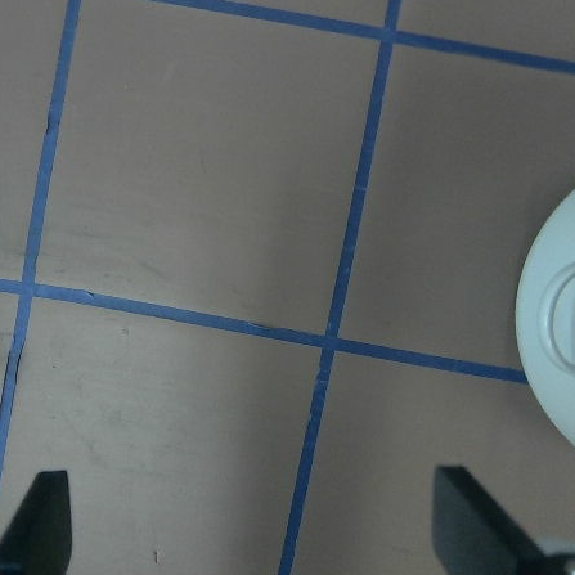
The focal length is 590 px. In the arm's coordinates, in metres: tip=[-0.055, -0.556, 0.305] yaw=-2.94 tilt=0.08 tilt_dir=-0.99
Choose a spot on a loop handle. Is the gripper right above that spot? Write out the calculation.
Loop handle: at (573, 324)
Going straight down, the gripper lands at: (228, 328)
Error right in the image: about 0.198 m
Error up in the image: about 0.016 m
Image right, in the arm's axes = (cos(yaw), sin(yaw)) = (cos(-2.94), sin(-2.94)) = (-0.980, -0.200)
Image up, in the arm's axes = (-sin(yaw), cos(yaw)) = (0.200, -0.980)
Move = error right * image right + error up * image up = 0.198 * (-0.980, -0.200) + 0.016 * (0.200, -0.980) = (-0.191, -0.055) m
Target = tip + move = (-0.055, -0.556) + (-0.191, -0.055) = (-0.246, -0.611) m
Distance to move = sqrt((-0.191)^2 + (-0.055)^2) = 0.199 m
Lined up (within 0.02 m)? 0.199 >= 0.02, so no
